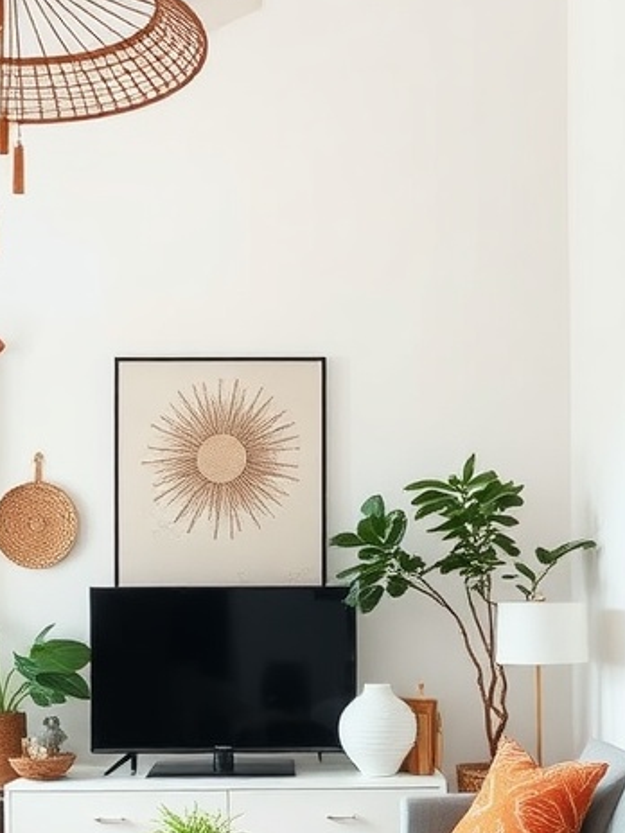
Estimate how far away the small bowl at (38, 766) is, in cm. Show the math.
Opposite edges: (9, 762), (76, 759)
True size ≈ 25.8 cm
Size in pixels = √((76 - 9)² + (762 - 759)²) = 67 px
Focal length ≈ 1380 px
Depth = focal length · true size / size in pixels = 1380 · 25.8 / 67 = 531.4 cm
